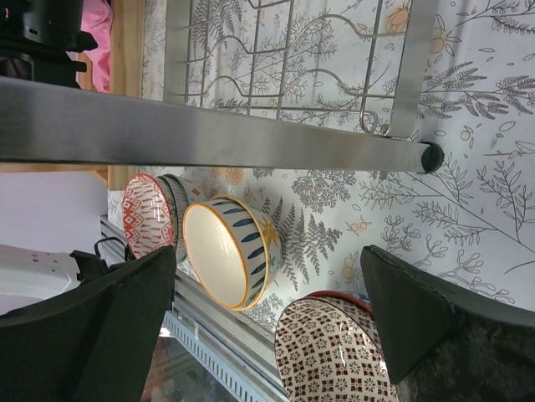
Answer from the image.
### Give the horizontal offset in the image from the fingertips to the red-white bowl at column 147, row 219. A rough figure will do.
17 cm left.

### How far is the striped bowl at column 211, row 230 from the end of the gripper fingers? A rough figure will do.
22 cm.

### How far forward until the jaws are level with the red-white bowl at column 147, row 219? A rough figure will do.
19 cm.

